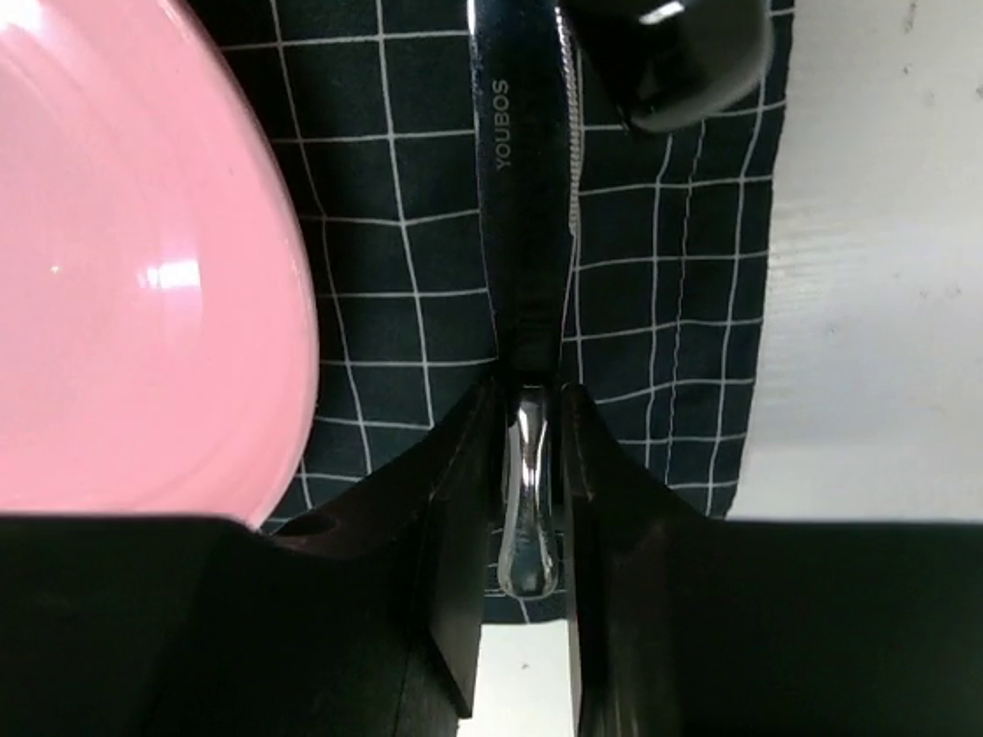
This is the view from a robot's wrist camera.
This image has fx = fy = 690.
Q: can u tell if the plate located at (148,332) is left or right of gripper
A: Left, judging by the image.
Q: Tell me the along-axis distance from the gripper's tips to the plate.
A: Approx. 12 millimeters.
